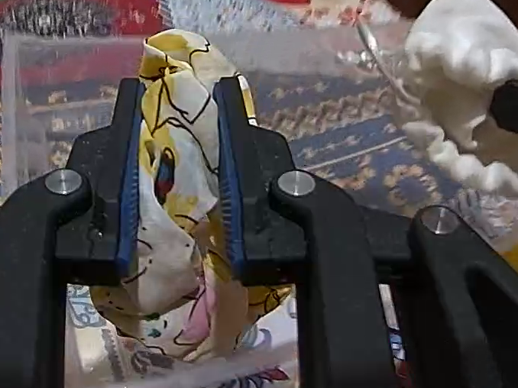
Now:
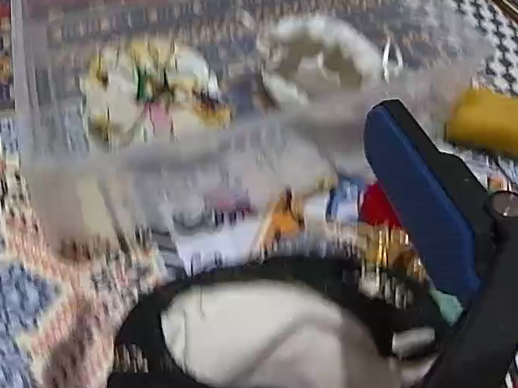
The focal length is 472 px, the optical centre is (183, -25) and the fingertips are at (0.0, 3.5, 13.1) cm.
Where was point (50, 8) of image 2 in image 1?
[50, 89]
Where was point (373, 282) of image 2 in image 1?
out of view
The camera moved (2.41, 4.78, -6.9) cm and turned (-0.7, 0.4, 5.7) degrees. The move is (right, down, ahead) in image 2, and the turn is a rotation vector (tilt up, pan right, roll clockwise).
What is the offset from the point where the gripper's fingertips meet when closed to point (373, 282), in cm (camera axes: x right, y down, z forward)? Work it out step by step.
In image 1: out of view, so can't triangulate
Depth ≈ 13.7 cm
Right of the camera ≈ 7.0 cm
Down from the camera ≈ 11.4 cm
From the fingertips = (right, down, depth) - fingertips = (7.0, 11.4, 13.7) - (0.0, 3.5, 13.1) = (7.0, 7.9, 0.6) cm
Between the fingers? no
